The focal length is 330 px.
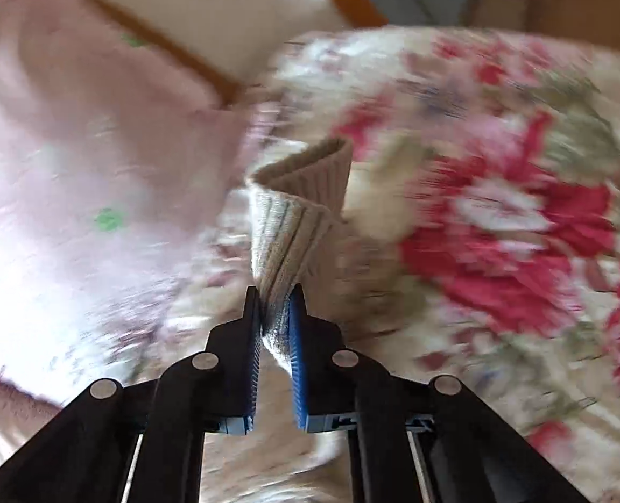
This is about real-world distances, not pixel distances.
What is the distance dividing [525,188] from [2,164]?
350 mm

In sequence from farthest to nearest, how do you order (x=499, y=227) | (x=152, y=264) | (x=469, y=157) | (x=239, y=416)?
1. (x=152, y=264)
2. (x=469, y=157)
3. (x=499, y=227)
4. (x=239, y=416)

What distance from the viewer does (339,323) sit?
0.201 m

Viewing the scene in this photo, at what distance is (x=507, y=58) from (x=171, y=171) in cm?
28.0

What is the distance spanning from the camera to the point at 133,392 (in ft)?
0.231

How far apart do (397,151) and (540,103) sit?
0.101 m

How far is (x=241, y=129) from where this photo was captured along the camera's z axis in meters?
0.339

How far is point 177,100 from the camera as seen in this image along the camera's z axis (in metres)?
0.274

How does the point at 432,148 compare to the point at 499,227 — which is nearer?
the point at 499,227

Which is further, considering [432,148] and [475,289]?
[432,148]

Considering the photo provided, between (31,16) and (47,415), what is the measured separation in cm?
46.3

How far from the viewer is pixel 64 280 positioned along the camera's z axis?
0.225 meters

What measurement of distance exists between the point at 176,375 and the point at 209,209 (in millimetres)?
254

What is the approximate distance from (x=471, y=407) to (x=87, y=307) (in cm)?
30.2

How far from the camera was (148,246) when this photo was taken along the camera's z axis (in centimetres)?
26.5

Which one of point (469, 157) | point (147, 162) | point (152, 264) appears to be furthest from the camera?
point (152, 264)

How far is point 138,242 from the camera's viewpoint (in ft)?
0.836

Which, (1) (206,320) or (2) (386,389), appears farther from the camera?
(1) (206,320)

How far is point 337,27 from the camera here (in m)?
0.418

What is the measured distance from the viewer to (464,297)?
15.6 centimetres

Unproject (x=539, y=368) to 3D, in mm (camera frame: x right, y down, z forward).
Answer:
(105, 56, 117)

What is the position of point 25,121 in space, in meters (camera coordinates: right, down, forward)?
(-0.214, -0.093, 0.167)

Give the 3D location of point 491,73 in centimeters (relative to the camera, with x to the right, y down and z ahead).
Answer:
(12.4, -11.2, 17.4)
